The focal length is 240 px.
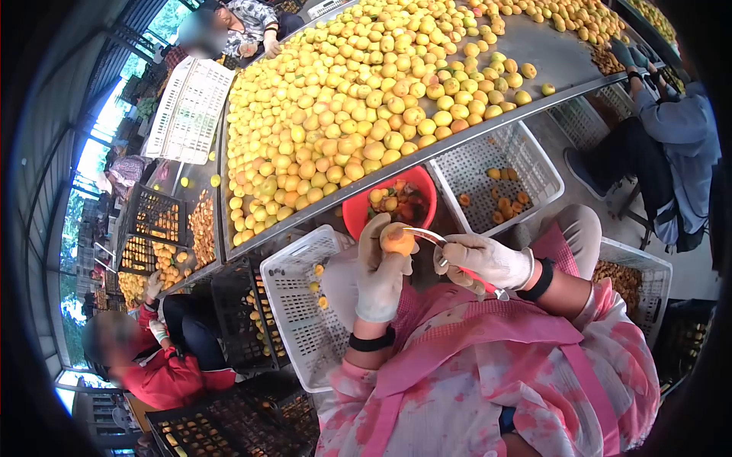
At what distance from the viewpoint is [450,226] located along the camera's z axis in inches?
34.26

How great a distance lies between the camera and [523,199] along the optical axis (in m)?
0.749

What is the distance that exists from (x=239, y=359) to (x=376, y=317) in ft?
3.116

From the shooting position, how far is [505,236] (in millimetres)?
739

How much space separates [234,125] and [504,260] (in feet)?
3.437

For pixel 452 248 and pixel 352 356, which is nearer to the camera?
pixel 452 248

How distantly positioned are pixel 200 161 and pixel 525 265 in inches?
47.10

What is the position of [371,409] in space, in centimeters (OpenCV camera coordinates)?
(0.0, 24.3, 22.2)

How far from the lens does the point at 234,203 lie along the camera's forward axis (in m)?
0.706

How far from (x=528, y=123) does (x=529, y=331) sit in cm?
91.5

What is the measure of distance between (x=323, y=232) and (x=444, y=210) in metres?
0.468

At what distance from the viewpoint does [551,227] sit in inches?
16.94

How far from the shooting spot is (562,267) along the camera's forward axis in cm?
35.9

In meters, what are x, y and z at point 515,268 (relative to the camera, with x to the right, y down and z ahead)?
(0.180, 0.063, 0.246)

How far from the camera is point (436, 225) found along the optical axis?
877 millimetres

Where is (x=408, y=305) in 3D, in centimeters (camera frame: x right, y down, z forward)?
(8.2, 19.3, 48.3)

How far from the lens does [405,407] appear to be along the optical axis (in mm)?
198

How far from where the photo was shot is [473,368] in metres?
0.211

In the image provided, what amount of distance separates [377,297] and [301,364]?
2.089ft
